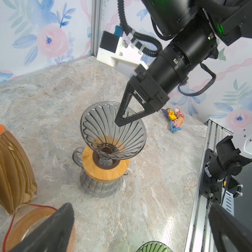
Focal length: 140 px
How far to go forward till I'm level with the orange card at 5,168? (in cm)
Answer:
14.5 centimeters
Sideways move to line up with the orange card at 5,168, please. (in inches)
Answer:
9.9 inches to the left
